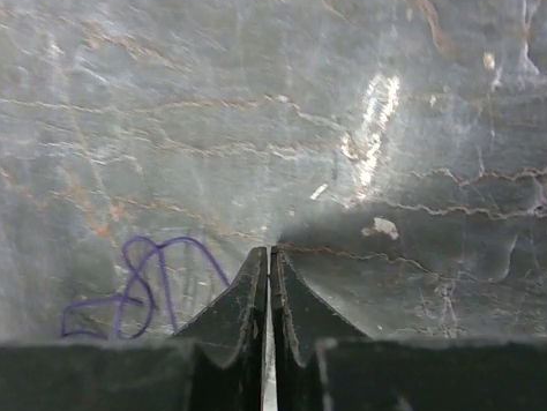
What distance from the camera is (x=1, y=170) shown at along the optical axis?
244mm

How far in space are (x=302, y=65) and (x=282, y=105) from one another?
0.014 m

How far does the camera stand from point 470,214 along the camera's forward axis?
117 mm

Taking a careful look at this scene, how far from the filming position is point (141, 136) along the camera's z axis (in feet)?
0.584

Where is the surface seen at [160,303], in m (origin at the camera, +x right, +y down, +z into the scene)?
(-0.049, 0.042, 0.196)

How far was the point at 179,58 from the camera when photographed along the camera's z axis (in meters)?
0.158

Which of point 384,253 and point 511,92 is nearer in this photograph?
point 511,92

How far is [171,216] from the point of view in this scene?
179 mm

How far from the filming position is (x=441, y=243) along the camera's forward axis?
12.3 cm

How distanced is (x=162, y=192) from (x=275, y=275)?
0.077 meters

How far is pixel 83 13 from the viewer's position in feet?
0.589

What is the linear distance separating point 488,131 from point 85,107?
15.8 centimetres

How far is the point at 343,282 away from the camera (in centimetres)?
14.3

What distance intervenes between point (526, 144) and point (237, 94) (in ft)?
0.284

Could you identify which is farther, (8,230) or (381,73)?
(8,230)

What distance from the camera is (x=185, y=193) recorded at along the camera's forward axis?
172mm

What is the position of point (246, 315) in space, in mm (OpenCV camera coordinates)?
(-5, 22, 91)

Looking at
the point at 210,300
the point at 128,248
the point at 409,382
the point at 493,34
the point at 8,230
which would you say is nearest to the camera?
the point at 409,382

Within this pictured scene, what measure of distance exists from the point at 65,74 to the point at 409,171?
15.4 centimetres

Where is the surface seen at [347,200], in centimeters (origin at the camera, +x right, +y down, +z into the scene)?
(2.2, -0.2, 13.6)

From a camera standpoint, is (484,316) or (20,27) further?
(20,27)

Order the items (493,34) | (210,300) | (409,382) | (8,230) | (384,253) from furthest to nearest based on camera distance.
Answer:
1. (8,230)
2. (210,300)
3. (384,253)
4. (493,34)
5. (409,382)
